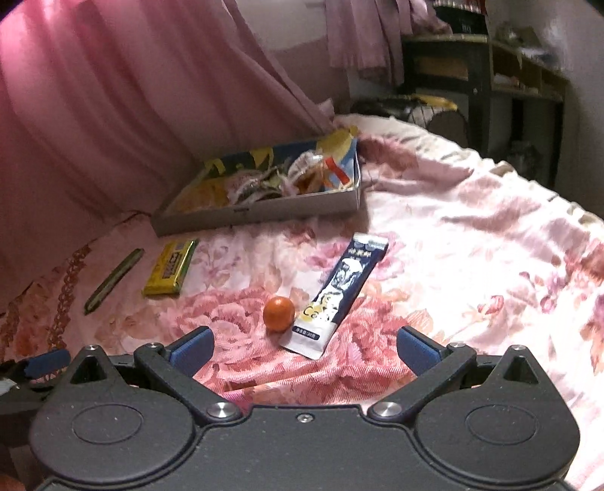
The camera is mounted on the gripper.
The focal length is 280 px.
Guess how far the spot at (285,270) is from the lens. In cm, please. 32.5
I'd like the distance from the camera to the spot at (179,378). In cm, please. 6.7
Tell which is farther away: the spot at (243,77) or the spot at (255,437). spot at (243,77)
